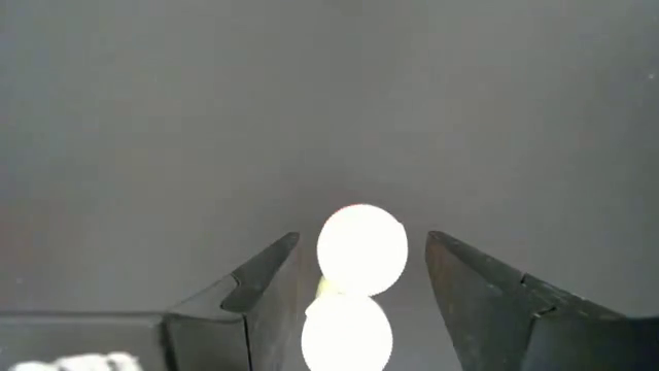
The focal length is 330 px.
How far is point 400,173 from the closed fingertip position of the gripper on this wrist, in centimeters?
6.2

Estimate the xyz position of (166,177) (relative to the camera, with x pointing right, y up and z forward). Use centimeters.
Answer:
(-8.1, 0.5, 16.2)

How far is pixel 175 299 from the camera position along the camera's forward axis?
0.523 ft

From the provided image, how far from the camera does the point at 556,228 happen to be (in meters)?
0.159

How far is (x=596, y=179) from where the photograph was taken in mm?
160

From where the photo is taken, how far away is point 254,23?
165 millimetres

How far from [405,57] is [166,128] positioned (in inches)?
4.84

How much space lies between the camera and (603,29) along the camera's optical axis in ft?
0.536

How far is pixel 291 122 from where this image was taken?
163 mm

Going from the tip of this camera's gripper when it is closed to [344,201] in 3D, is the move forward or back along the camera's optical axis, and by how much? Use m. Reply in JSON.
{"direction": "forward", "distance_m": 0.052}

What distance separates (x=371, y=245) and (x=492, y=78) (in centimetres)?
11.8

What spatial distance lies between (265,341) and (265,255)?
2.2 cm

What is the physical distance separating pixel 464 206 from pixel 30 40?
0.759ft

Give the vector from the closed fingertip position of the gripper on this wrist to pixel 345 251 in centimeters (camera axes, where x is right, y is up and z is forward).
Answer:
(-0.6, 0.0, -1.2)

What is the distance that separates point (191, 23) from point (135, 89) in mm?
43

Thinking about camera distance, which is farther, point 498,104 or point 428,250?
point 498,104

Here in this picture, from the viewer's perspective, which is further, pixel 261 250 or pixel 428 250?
pixel 261 250

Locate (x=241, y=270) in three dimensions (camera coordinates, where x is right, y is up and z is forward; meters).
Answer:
(-0.020, -0.019, 0.076)

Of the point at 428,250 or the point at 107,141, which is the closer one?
the point at 428,250

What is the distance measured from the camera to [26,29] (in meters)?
0.166

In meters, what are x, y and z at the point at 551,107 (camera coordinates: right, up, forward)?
(0.108, 0.039, 0.162)

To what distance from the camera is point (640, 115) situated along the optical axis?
161mm

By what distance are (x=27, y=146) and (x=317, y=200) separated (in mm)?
147

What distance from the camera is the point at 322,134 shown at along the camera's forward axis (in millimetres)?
162

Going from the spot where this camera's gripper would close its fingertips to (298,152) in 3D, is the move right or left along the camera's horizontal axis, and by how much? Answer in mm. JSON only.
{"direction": "left", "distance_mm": 27}
